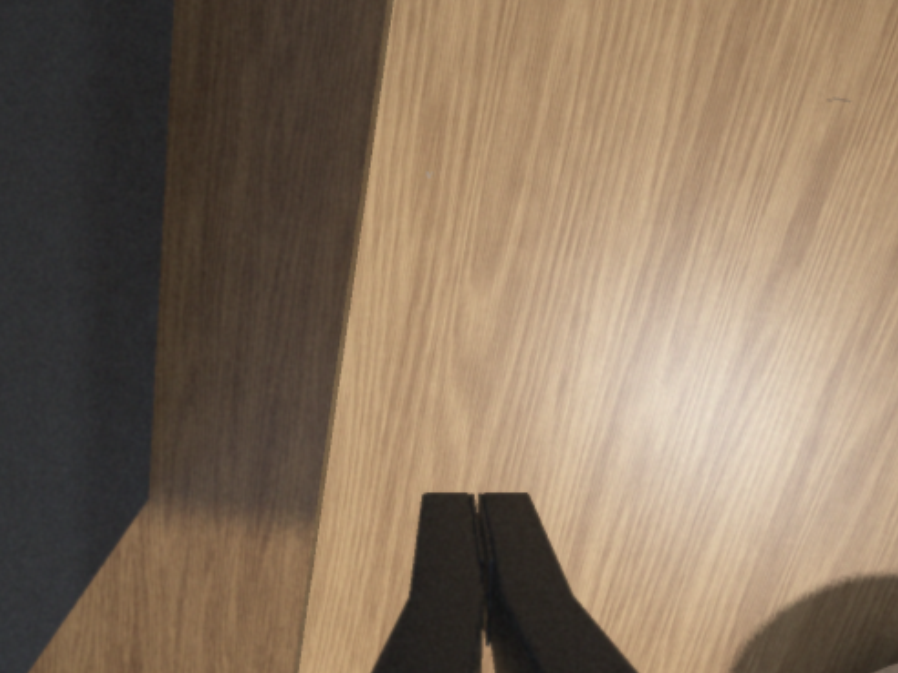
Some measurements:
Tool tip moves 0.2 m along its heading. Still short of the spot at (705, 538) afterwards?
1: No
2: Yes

1

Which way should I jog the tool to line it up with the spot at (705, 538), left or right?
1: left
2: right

2

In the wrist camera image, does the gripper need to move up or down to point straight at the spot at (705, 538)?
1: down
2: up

1

